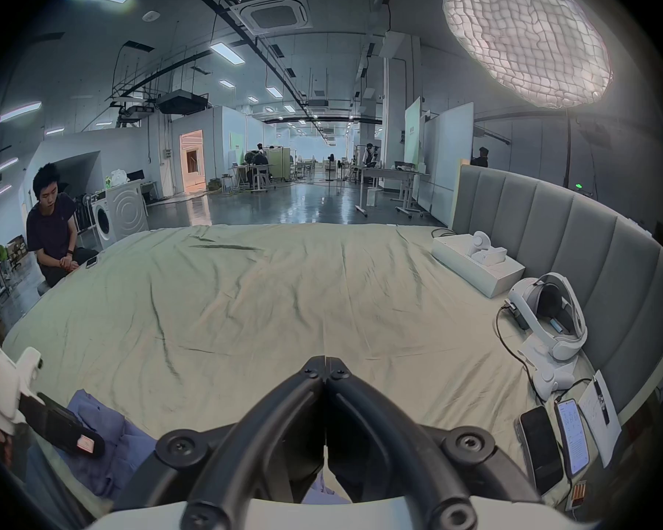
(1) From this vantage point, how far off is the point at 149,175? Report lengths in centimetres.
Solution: Somewhere near 503.5 centimetres.
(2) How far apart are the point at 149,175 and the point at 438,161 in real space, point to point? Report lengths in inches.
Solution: Roughly 334.3 inches in a straight line.
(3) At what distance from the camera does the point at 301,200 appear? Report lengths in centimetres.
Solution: Looks like 415.9 centimetres.
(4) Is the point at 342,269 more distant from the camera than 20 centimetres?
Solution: Yes.
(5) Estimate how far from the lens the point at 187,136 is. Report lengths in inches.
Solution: Close to 213.7 inches.
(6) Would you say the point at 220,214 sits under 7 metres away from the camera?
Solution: Yes.
